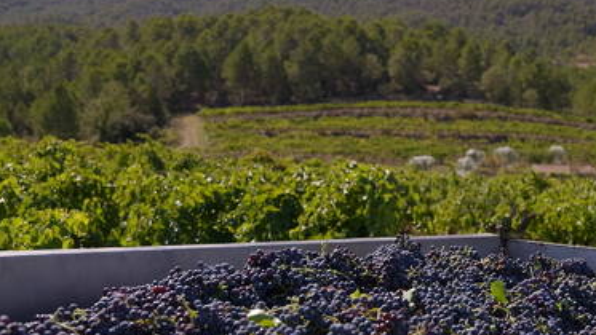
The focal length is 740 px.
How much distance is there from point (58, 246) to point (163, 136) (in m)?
51.2

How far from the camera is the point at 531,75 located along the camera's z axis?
242ft

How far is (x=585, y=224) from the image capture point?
30.5ft

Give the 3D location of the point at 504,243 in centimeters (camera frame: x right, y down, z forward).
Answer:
(125, 46, 442)

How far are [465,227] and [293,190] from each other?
4.66 meters

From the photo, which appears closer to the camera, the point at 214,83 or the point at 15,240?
the point at 15,240

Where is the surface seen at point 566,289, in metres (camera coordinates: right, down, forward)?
(1.18, 0.54, 3.16)

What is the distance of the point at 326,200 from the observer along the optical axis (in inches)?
228

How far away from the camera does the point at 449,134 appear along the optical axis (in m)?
56.1

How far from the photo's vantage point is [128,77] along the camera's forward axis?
221 ft

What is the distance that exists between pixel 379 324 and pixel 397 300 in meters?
0.36

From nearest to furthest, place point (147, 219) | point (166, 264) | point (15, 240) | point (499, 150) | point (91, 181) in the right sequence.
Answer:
point (166, 264) → point (15, 240) → point (147, 219) → point (91, 181) → point (499, 150)

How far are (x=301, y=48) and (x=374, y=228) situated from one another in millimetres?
68572

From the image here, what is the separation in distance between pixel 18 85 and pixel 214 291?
63.7 meters

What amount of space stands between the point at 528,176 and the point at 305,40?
58.6 meters

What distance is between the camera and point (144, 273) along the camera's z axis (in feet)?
9.25

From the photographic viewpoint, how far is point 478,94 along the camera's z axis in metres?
75.7

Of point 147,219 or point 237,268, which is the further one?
point 147,219

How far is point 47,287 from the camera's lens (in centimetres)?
251

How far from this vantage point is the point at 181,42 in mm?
80019

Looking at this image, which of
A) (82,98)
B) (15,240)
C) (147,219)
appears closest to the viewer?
(15,240)

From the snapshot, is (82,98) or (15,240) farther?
(82,98)

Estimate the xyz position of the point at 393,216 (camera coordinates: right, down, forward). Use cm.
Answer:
(77, 39, 587)
